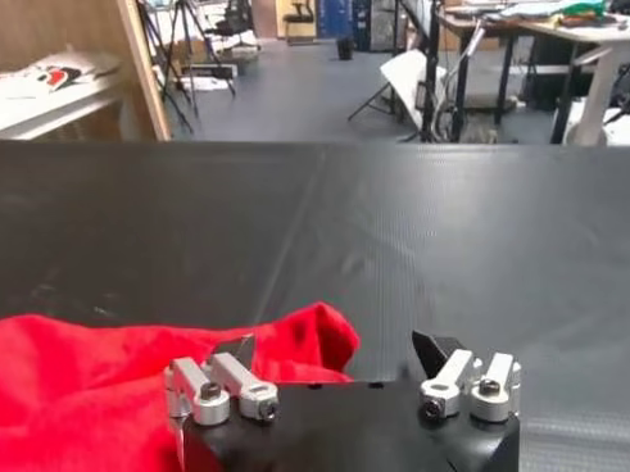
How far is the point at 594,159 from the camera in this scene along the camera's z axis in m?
0.45

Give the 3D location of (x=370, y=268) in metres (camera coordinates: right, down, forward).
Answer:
(0.040, 0.024, 0.309)

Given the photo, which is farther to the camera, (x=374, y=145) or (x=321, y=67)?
(x=321, y=67)

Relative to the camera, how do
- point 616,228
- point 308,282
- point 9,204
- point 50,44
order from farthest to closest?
1. point 50,44
2. point 9,204
3. point 616,228
4. point 308,282

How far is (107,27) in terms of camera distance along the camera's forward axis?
4.227 feet

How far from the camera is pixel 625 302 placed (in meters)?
0.27

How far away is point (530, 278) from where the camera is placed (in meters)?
0.29

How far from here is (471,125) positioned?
2.88 metres

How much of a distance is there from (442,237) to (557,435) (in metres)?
0.17

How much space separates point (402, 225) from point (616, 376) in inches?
7.17

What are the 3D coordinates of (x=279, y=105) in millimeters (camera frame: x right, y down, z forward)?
(-320, -1162, 3794)

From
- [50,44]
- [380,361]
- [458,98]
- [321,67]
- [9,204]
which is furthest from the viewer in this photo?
[321,67]

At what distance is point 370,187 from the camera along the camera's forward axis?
41.8cm

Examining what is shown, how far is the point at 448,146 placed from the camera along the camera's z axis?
1.639ft

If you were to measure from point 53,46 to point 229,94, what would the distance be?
10.045 feet

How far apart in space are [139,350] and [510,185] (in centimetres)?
35.5

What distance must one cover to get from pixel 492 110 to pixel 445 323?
11.000 feet

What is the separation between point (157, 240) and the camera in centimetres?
35.9

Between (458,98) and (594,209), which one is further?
(458,98)

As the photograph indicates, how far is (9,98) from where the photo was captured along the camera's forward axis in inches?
34.55

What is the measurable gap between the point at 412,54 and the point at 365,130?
661mm

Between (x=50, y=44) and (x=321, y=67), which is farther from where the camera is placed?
(x=321, y=67)

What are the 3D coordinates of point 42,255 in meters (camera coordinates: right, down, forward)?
(-0.226, 0.017, 0.349)
